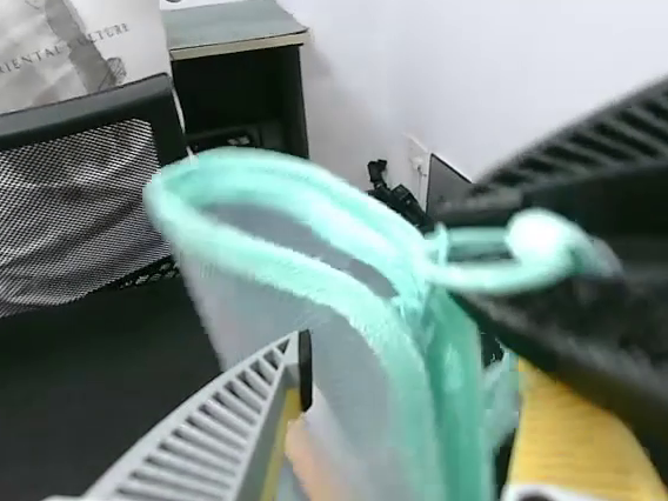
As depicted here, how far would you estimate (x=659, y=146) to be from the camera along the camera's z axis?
0.10 metres

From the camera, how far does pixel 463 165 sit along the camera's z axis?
1529 mm

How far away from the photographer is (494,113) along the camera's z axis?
52.93 inches

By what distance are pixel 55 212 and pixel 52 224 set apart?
0.01 metres

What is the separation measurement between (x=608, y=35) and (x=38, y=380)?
1.05m

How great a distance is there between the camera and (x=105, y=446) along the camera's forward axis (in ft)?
1.21

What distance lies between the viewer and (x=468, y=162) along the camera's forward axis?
1.50 m

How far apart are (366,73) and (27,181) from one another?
4.577 feet

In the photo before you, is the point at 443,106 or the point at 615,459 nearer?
the point at 615,459

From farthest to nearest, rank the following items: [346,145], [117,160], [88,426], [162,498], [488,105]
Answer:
[346,145] > [488,105] > [117,160] > [88,426] > [162,498]

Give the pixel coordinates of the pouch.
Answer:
[326, 318]

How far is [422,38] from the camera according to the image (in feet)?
4.97

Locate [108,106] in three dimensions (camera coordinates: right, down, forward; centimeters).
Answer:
(-20.9, -13.4, 50.0)

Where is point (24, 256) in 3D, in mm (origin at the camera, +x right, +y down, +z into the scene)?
(-331, 7, 575)

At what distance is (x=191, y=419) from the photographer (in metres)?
0.10

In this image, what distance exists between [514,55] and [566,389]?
4.169 ft

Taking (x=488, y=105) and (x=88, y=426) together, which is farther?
(x=488, y=105)

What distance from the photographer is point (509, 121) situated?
4.274 feet
